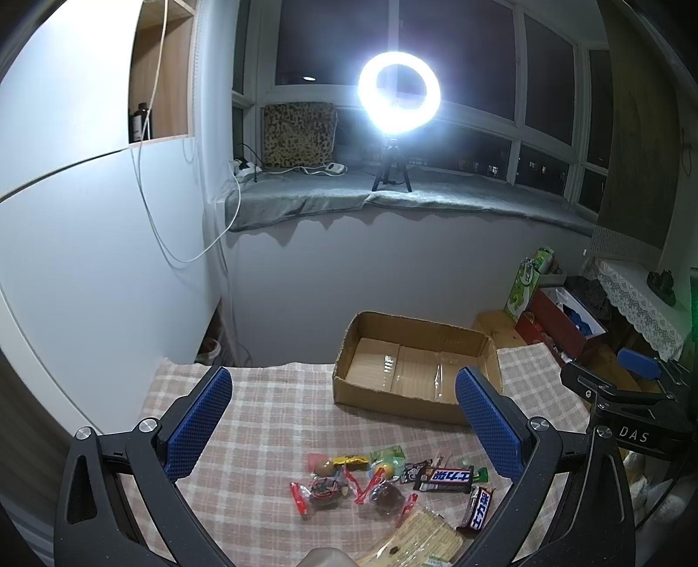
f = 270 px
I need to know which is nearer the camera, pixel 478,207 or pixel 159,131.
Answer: pixel 159,131
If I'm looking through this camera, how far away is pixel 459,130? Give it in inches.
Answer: 50.0 inches
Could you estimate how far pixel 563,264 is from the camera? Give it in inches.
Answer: 35.7 inches
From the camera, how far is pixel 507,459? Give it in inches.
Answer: 2.4 inches
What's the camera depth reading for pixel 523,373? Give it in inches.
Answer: 16.9 inches
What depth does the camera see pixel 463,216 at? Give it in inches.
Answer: 30.1 inches
